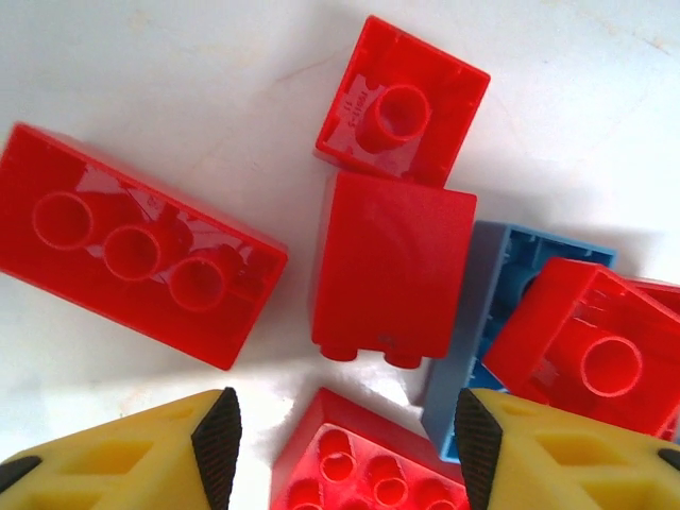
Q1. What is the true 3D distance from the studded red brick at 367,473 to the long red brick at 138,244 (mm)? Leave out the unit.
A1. 82

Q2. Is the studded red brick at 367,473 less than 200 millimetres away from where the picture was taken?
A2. yep

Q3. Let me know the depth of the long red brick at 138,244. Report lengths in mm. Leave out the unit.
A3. 92

